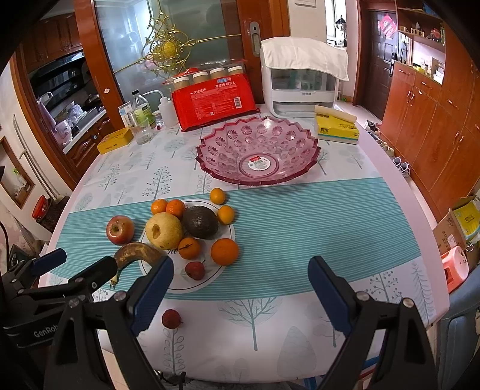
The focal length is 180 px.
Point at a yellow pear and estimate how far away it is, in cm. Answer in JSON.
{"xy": [163, 230], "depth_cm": 28.9}
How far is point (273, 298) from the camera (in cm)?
25.4
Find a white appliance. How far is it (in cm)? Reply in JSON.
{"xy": [300, 78], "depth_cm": 47.6}
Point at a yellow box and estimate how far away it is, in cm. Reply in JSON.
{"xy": [337, 127], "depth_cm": 44.5}
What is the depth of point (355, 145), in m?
0.47
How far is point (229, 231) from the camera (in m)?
0.34
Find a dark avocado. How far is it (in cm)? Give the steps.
Position in the image: (200, 222)
Opposite edges: (195, 237), (206, 206)
Apparent size = sqrt((206 - 195)**2 + (237 - 206)**2) = 33 px
Physical size ~ 5.7 cm
Distance from the camera = focal length * physical size / apparent size = 180 * 5.7 / 33 = 31.1 cm
